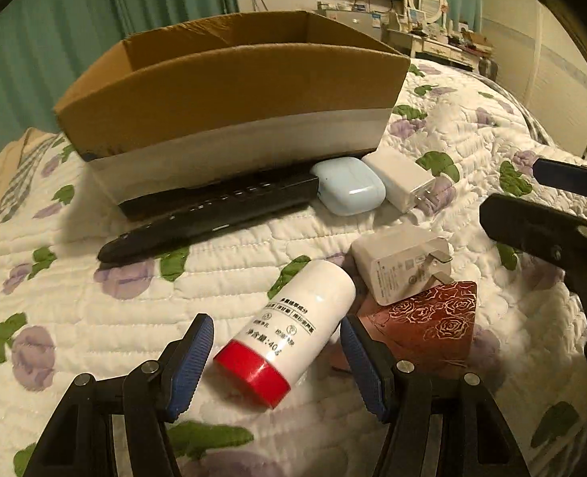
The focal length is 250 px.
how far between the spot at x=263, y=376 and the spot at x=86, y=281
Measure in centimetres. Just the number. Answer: 12.7
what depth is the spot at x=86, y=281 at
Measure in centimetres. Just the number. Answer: 11.5
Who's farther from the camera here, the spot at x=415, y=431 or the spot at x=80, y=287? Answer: spot at x=80, y=287
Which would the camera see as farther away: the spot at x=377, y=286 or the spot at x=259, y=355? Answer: spot at x=377, y=286
